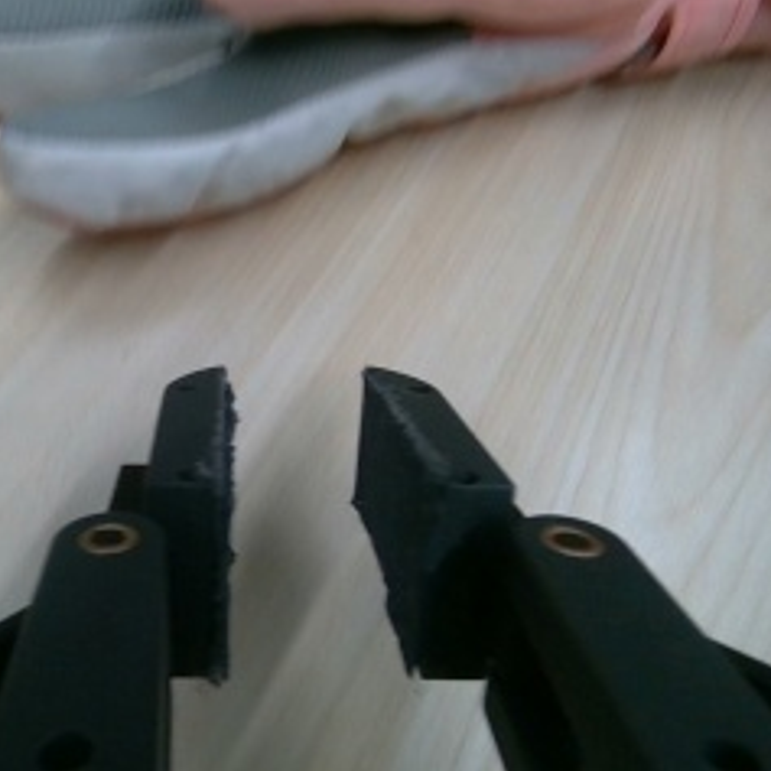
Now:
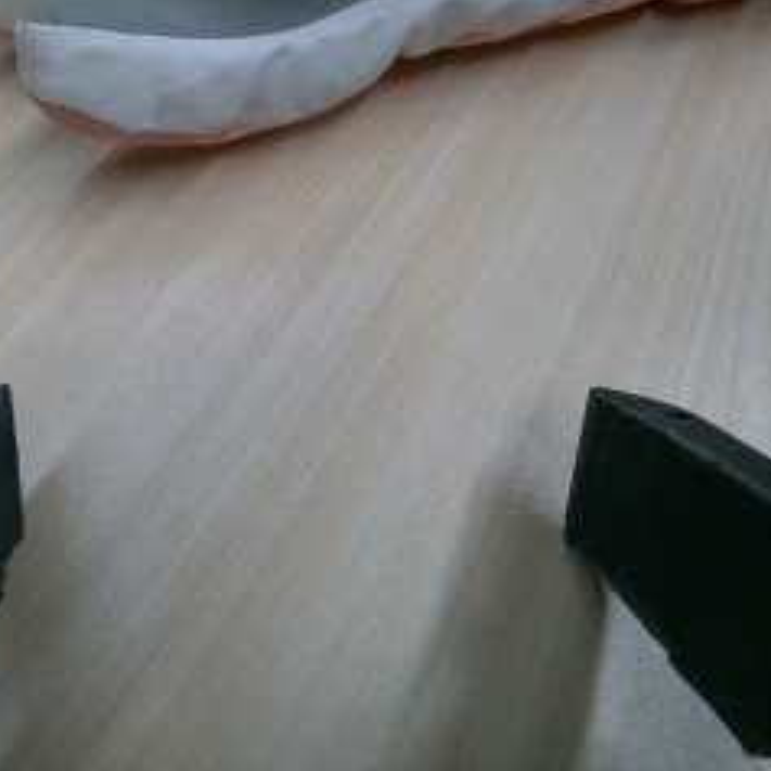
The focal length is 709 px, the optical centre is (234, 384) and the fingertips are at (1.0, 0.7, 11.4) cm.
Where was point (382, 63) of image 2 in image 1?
[327, 151]
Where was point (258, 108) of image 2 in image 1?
[212, 198]
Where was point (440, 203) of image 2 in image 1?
[380, 274]
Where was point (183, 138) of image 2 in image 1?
[145, 224]
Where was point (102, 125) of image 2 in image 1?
[71, 220]
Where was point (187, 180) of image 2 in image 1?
[151, 252]
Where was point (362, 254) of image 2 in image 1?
[306, 323]
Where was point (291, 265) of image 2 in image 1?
[243, 333]
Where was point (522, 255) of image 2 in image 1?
[448, 327]
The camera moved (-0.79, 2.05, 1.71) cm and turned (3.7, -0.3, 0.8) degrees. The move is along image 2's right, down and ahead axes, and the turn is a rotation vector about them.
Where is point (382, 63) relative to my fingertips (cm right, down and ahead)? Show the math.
Match in image 1: (327, 151)
Lens distortion: small
Without the rotation = (327, 151) rotated by (-3.7, 0.3, -0.8) degrees = (326, 199)
Disparity in y = 199 - 63 = 136 px
Pixels from centre = 199 - 384 = -185 px
Depth = (focal length * move down - pixels from centre * move ahead) / disparity = (709 * 2.05 - (-185) * 1.71) / 136 = (1453.45 - (-316.35)) / 136 = 1769.8 / 136 = 13.0 cm
Right of the camera = (x - centre x) * depth / focal length = (382 - 234) * 13.0 / 709 = 2.7 cm
Down from the camera = (y - centre y) * depth / focal length = (63 - 384) * 13.0 / 709 = -5.9 cm
Offset = (right, down, depth) - fingertips = (2.7, -5.9, 13.0) - (1.0, 0.7, 11.4) = (1.7, -6.6, 1.6) cm
Between the fingers? no
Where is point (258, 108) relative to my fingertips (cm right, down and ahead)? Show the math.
Match in image 1: (212, 198)
Lens distortion: small
Without the rotation = (212, 198) rotated by (-3.7, 0.3, -0.8) degrees = (214, 247)
Disparity in y = 247 - 108 = 139 px
Pixels from centre = 247 - 384 = -137 px
Depth = (focal length * move down - pixels from centre * move ahead) / disparity = (709 * 2.05 - (-137) * 1.71) / 139 = (1453.45 - (-234.27)) / 139 = 1687.72 / 139 = 12.1 cm
Right of the camera = (x - centre x) * depth / focal length = (258 - 234) * 12.1 / 709 = 0.4 cm
Down from the camera = (y - centre y) * depth / focal length = (108 - 384) * 12.1 / 709 = -4.7 cm
Offset = (right, down, depth) - fingertips = (0.4, -4.7, 12.1) - (1.0, 0.7, 11.4) = (-0.6, -5.4, 0.7) cm
Between the fingers? no
